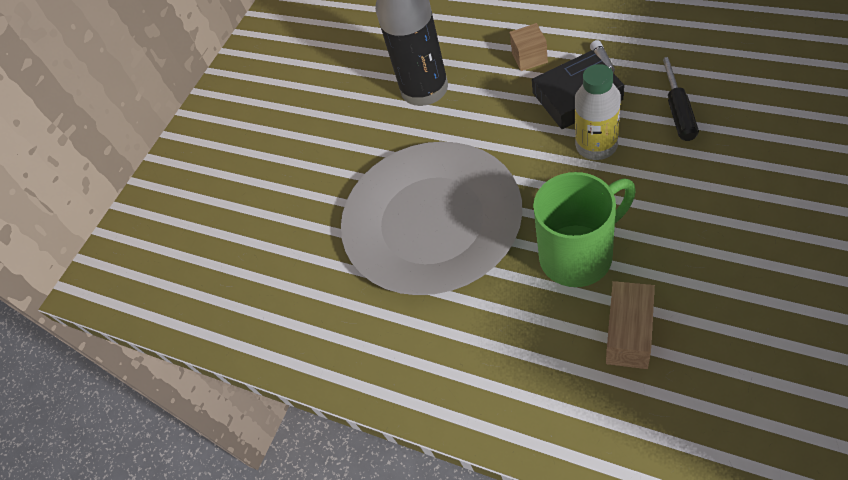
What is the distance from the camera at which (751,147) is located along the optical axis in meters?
0.775

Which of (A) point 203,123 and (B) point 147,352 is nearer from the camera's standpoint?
(B) point 147,352

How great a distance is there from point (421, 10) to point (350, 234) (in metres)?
0.262

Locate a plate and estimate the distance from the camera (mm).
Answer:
(431,218), 801 mm

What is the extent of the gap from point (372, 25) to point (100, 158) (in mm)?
404

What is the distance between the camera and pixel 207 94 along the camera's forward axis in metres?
0.990

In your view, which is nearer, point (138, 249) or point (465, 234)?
point (465, 234)

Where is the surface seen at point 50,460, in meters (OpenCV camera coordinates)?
(-0.797, 0.471, 1.515)

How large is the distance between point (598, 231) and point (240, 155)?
489 mm

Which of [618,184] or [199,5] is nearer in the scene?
[618,184]

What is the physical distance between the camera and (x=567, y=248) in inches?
26.17

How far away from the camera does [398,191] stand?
2.722 feet

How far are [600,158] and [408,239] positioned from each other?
236 millimetres

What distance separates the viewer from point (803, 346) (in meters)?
0.650

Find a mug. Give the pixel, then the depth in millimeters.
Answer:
(576,216), 745 millimeters

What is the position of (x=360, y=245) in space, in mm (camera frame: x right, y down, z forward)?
(-71, 6, 789)

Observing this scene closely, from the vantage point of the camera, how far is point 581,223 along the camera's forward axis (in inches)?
29.69

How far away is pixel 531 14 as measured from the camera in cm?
95.2

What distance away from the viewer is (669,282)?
70.9 cm
